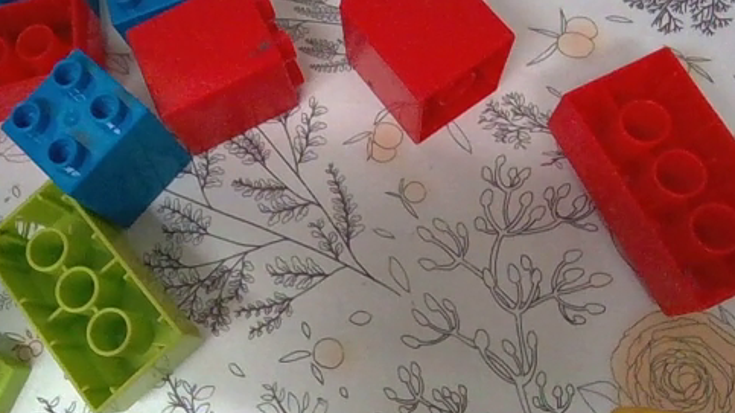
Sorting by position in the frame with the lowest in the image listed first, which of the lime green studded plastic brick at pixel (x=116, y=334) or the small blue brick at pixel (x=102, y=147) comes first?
the lime green studded plastic brick

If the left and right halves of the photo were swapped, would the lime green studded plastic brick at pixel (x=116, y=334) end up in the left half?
no

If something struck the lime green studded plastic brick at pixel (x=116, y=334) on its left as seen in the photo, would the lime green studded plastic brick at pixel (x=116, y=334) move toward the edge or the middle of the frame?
the middle

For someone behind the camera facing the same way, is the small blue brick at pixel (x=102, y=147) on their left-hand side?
yes

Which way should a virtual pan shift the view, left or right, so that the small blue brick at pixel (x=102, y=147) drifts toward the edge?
right

